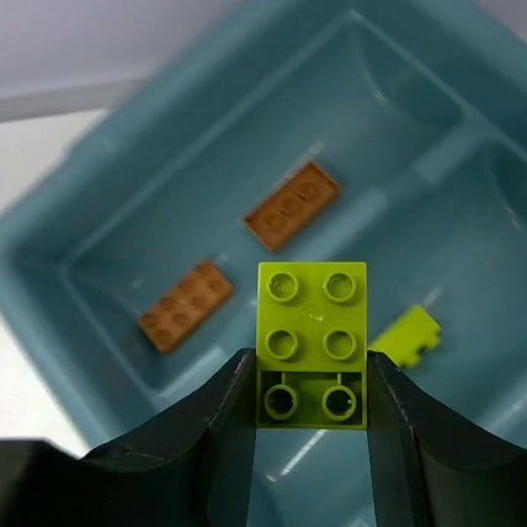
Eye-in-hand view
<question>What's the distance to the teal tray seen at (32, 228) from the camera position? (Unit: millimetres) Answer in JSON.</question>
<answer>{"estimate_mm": 266}</answer>
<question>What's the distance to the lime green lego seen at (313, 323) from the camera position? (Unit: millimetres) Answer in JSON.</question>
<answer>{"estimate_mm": 136}</answer>
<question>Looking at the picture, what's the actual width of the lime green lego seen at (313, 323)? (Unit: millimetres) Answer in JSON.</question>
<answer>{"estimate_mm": 31}</answer>
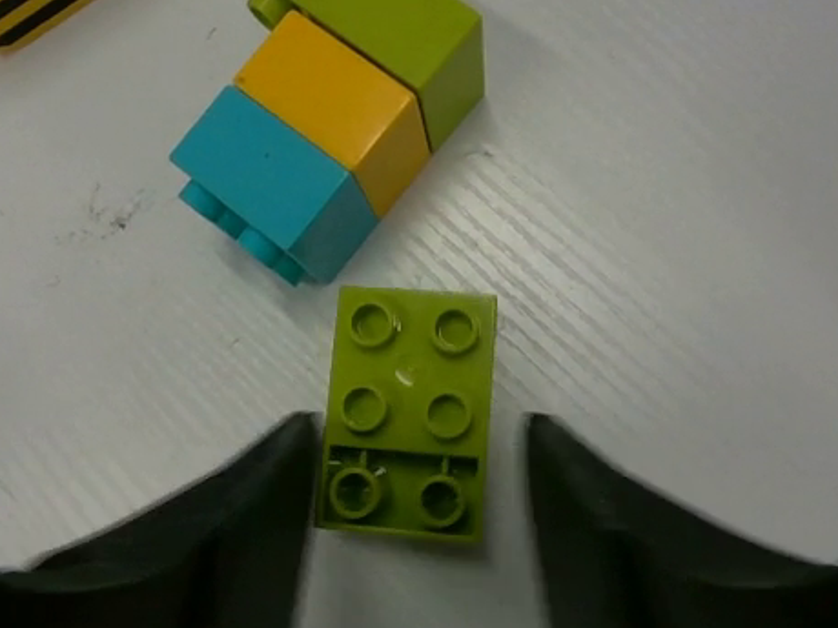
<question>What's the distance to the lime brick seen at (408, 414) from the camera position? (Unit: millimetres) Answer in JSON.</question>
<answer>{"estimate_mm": 135}</answer>
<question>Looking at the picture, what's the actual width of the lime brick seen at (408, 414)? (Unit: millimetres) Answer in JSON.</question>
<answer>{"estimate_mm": 31}</answer>
